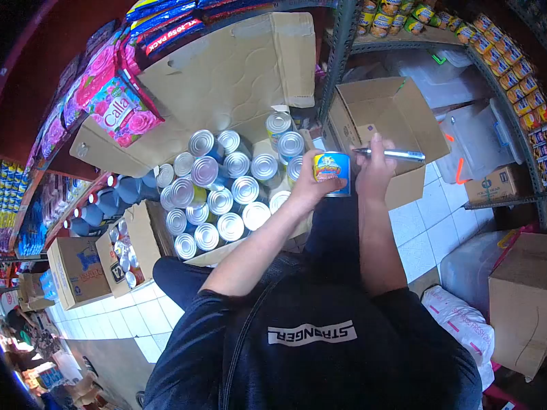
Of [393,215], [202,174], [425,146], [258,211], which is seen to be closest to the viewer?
[202,174]

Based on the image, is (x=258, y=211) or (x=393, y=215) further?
(x=393, y=215)

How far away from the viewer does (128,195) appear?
2.384ft

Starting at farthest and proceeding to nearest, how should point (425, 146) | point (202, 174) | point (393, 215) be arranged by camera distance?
point (393, 215)
point (425, 146)
point (202, 174)

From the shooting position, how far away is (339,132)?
631mm

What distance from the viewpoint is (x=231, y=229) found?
539 mm

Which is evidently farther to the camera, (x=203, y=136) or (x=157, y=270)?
(x=157, y=270)

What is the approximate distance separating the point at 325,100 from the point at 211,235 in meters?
0.564

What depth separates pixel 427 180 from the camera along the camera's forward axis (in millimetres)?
825

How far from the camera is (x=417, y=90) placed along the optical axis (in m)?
0.484

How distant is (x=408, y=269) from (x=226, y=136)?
939mm

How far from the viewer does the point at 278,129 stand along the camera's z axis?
55.7cm

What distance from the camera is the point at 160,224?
0.765 meters

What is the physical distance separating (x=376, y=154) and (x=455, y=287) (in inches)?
33.38

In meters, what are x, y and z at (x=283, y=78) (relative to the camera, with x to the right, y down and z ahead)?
(0.019, -0.303, 0.437)

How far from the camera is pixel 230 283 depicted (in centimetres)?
31.0

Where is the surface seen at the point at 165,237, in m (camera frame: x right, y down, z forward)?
(-0.434, 0.128, 0.755)

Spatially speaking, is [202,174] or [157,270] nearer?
[202,174]

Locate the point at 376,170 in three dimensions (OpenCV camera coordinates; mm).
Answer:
(163, -55, 304)

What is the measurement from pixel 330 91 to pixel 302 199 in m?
0.424

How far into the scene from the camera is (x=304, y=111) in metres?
0.696

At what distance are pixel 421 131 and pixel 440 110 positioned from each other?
239 millimetres

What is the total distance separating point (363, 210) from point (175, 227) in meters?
0.494
